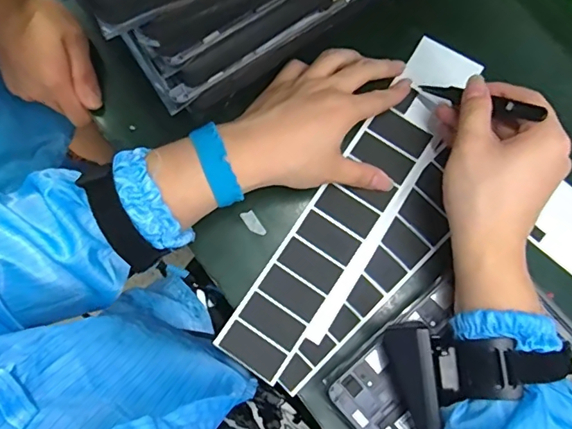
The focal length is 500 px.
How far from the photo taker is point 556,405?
288mm

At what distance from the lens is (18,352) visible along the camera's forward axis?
246mm

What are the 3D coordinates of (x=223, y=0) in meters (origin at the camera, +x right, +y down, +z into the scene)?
(-0.034, -0.115, 0.268)

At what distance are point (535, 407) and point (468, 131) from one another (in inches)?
6.77

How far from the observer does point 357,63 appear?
0.395 metres

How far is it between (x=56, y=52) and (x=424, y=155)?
31.4 centimetres

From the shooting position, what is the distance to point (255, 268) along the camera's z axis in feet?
1.329

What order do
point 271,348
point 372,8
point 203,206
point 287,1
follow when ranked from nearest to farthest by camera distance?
point 287,1, point 203,206, point 271,348, point 372,8

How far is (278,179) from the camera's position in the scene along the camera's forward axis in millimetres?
359

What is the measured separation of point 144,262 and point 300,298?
12.5cm

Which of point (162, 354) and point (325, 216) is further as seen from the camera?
point (325, 216)

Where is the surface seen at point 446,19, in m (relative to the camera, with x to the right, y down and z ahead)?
(0.143, -0.173, 0.446)

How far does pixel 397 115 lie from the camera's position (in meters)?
0.422

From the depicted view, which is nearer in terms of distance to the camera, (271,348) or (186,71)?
(186,71)

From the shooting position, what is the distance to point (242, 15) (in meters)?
0.299

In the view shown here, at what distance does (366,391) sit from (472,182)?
16.9 cm

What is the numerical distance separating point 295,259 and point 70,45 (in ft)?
0.828

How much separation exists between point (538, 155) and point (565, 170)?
0.111 feet

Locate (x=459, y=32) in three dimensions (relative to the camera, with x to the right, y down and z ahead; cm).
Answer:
(15.5, -16.2, 44.6)

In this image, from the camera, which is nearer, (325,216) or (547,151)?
(547,151)

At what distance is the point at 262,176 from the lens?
349 mm

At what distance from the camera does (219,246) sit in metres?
0.412

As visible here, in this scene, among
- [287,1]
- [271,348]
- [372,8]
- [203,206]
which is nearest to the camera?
[287,1]
